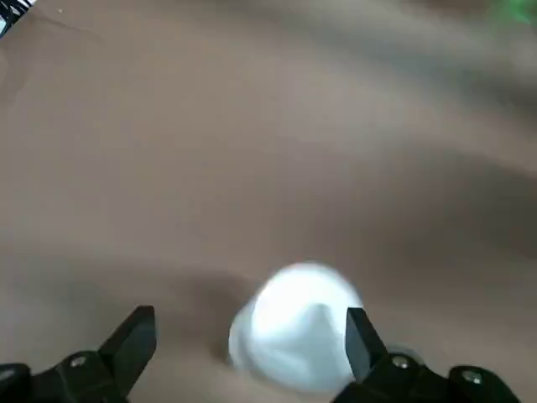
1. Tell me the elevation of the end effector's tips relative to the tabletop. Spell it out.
Eighteen centimetres.
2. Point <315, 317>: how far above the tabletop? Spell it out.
Eighteen centimetres.
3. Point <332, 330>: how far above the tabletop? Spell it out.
Eighteen centimetres.
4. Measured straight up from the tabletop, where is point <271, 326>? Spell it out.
Eighteen centimetres.
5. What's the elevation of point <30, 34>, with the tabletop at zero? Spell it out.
Zero centimetres.
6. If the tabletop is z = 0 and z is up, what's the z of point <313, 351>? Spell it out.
Eighteen centimetres.
